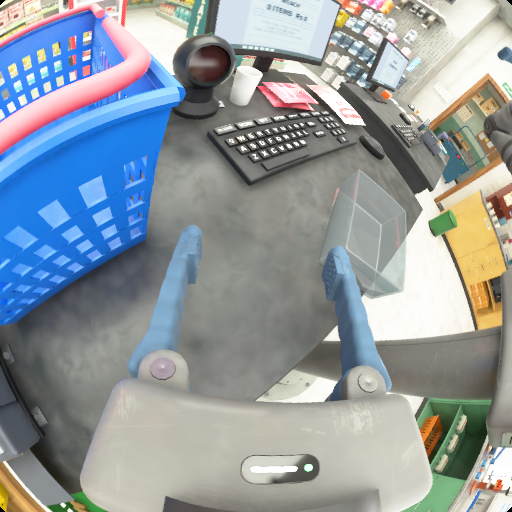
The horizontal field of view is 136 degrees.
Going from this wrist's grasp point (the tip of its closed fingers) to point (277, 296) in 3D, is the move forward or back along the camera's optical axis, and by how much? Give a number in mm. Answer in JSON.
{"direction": "forward", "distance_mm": 138}

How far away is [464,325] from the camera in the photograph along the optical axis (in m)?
1.993

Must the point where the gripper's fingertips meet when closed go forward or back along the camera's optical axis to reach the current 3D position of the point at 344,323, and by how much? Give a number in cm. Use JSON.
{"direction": "back", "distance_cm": 6.5}

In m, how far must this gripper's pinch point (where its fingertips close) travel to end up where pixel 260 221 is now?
0.178

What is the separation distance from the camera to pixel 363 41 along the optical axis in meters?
1.698

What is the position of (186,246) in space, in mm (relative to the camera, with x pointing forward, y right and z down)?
(142, -47, -6)

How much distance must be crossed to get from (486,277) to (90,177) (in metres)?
3.797

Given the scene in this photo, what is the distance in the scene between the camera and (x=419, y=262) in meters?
1.833

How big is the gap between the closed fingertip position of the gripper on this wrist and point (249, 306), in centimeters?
14.1

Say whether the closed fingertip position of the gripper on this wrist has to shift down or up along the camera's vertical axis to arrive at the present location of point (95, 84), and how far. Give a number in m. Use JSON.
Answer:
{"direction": "up", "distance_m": 0.069}

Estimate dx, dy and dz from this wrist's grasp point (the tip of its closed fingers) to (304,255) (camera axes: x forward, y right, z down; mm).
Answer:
(177, 74, 2)

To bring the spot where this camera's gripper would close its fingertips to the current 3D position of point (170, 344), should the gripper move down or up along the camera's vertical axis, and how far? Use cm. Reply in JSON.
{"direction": "down", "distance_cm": 3.9}

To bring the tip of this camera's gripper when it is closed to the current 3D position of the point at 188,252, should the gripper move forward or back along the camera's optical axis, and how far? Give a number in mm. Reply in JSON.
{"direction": "back", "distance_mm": 41}

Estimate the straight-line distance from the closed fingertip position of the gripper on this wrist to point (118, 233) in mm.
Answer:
158

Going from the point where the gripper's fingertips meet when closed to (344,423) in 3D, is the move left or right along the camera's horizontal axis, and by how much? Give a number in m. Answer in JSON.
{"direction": "right", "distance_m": 0.017}

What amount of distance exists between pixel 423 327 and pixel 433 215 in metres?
1.811

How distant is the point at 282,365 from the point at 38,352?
1.182 feet

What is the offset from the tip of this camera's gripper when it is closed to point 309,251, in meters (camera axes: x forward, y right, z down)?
(0.184, 0.084, -0.005)

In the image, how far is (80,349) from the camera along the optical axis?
0.198 meters

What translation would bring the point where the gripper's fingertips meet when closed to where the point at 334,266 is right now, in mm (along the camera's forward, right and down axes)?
(-26, 50, 10)
